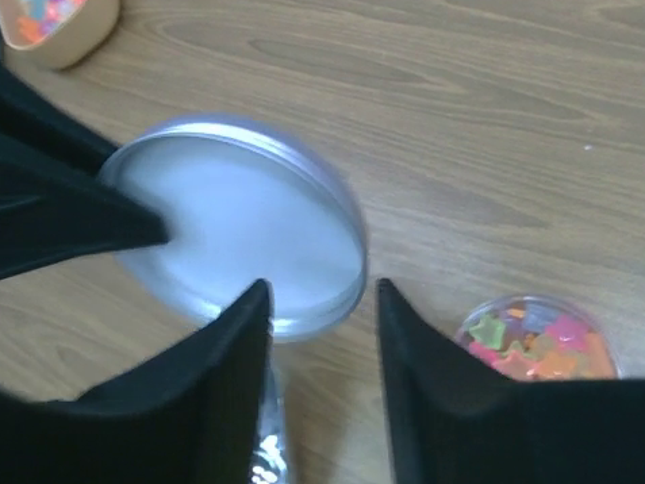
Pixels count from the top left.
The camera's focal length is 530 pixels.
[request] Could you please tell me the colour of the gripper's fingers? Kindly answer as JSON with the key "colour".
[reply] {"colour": "black"}
[request] What's the z-distance of the candies located at (540, 346) from the camera?
[reply] Its depth is about 0.270 meters.
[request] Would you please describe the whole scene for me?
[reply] A dark gripper is close to a round, silvery lid-like object above a brown wood-grain surface. A clear container of colourful star-shaped pieces is at the lower right, and a tan container with more colourful pieces is partly visible at the top left. Part of a shiny object can also be seen near the bottom.
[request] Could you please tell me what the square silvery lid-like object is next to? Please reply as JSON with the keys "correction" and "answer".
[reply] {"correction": "The silvery lid-like object is round, not square.", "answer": "It is next to the gripper's fingers."}
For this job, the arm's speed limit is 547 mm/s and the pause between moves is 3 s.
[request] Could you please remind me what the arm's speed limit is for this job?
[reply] The arm's speed limit is 547 mm/s.
